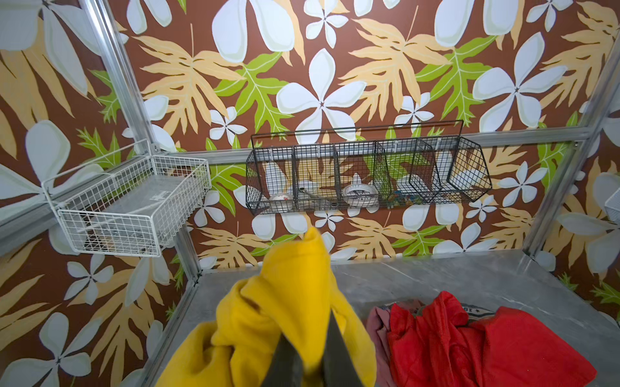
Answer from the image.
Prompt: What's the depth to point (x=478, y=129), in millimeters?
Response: 601 millimeters

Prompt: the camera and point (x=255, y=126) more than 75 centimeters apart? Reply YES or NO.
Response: NO

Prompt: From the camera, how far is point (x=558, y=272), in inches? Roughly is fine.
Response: 28 inches

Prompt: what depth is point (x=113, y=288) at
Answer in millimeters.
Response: 482 millimeters

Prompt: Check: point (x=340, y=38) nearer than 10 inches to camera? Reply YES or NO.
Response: NO

